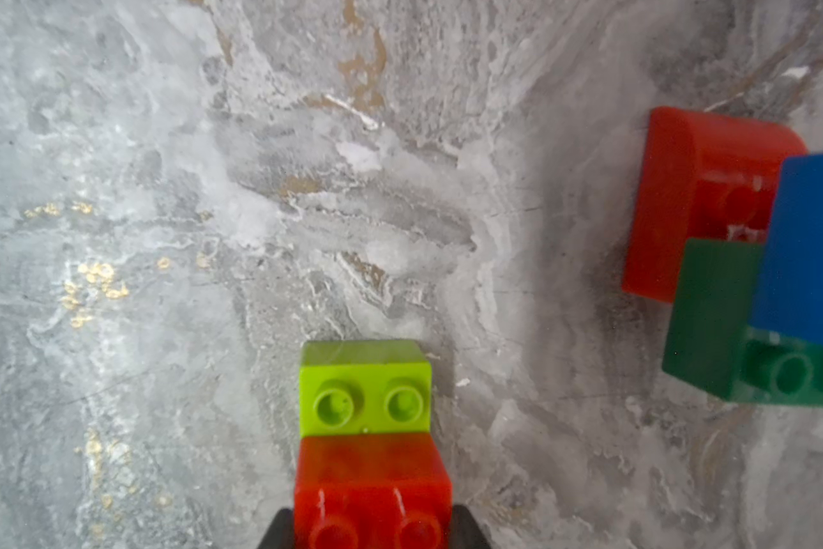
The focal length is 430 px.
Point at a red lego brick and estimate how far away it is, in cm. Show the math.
Pixel: (369, 548)
Opposite edges: (295, 545), (445, 541)
Size in the image = sqrt((445 - 295)^2 + (545 - 541)^2) = 150 px
Real size ≈ 2.9 cm
Distance = focal length * real size / size in the image = 430 * 2.9 / 150 = 8.3 cm
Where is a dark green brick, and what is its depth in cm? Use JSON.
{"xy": [717, 321], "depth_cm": 9.4}
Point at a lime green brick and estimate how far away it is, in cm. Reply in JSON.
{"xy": [362, 388], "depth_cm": 9.9}
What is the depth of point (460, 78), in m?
0.11
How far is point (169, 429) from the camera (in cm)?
11.8
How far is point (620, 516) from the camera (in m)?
0.14
